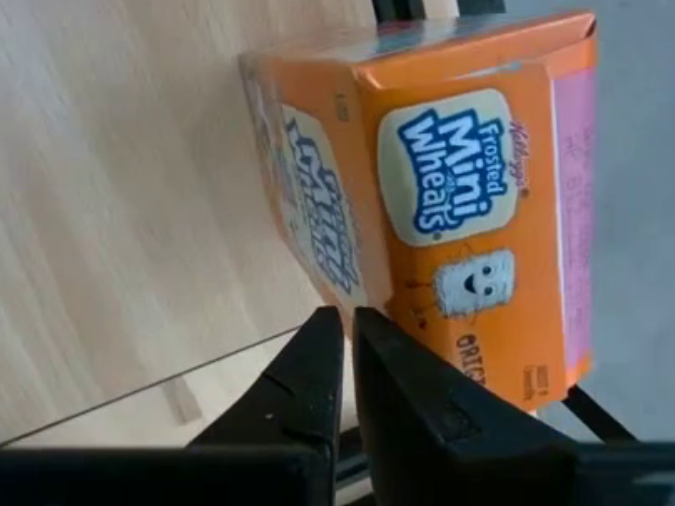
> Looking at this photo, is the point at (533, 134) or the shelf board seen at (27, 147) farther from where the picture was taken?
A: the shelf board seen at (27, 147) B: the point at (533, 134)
A
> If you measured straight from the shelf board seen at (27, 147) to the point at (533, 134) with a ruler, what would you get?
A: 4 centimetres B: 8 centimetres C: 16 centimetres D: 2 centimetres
C
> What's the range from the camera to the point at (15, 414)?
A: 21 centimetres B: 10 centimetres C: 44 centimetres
A
